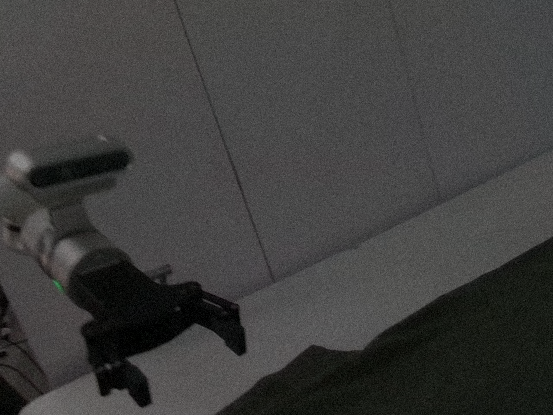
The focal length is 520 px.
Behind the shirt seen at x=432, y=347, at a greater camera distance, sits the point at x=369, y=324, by 105 mm.
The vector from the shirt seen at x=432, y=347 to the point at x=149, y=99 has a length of 557 mm.
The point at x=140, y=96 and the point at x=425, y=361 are 572 mm apart.
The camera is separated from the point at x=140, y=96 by 823 mm.
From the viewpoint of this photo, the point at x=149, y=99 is 828 mm away.
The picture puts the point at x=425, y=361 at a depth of 536 mm.
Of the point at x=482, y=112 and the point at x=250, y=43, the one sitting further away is the point at x=482, y=112.
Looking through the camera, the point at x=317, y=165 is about 949 mm away.
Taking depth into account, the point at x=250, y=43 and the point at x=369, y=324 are 505 mm apart.
